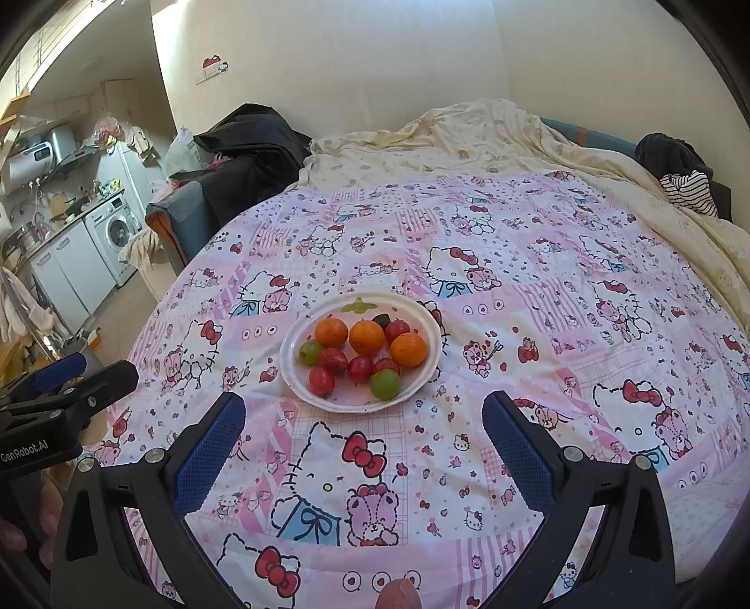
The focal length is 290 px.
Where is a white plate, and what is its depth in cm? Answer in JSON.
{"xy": [347, 398], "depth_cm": 31.5}
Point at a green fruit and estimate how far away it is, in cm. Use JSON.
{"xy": [384, 383], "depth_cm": 28.9}
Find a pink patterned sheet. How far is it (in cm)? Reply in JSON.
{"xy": [558, 303], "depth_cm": 33.2}
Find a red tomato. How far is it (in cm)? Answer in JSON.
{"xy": [321, 379], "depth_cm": 31.3}
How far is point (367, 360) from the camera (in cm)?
33.0
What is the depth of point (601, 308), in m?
0.305
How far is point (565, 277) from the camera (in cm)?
37.0
